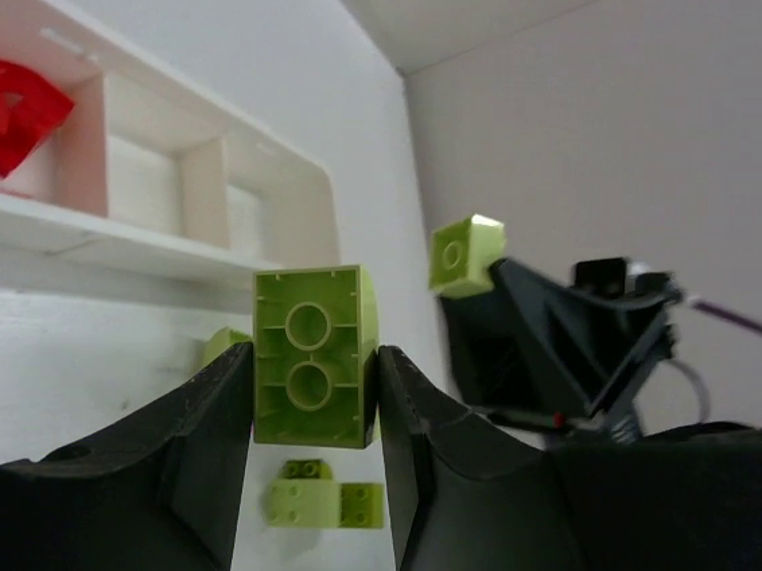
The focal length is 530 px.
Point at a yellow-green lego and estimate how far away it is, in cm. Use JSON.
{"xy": [466, 247], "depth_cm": 23.7}
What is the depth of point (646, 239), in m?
0.700
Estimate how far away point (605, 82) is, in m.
0.744
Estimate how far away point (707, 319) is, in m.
0.657
